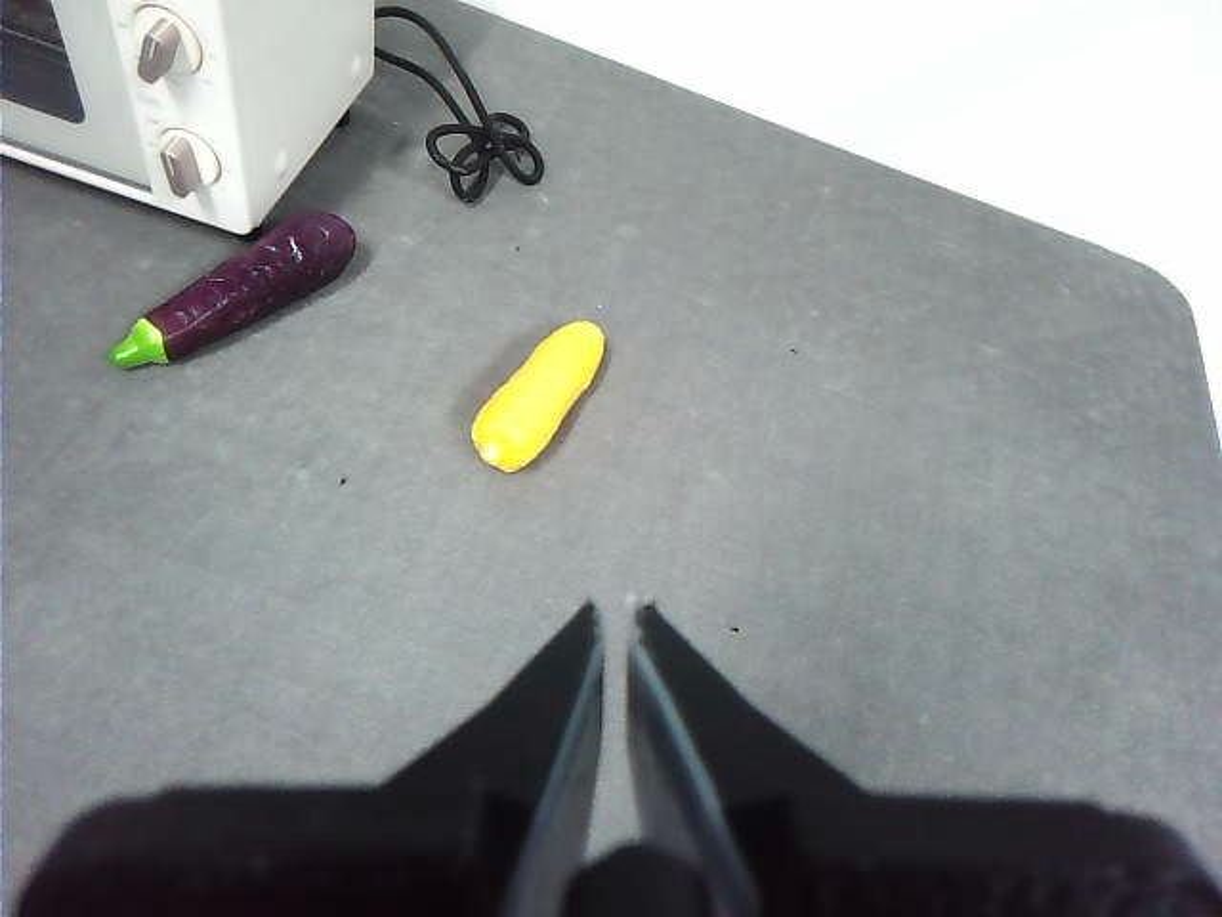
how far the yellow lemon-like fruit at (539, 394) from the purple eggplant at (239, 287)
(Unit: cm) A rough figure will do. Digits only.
19
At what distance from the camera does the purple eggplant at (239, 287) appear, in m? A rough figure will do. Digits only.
0.52
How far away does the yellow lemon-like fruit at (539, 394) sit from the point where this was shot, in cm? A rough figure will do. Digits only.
52
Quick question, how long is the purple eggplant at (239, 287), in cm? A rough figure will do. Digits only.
17
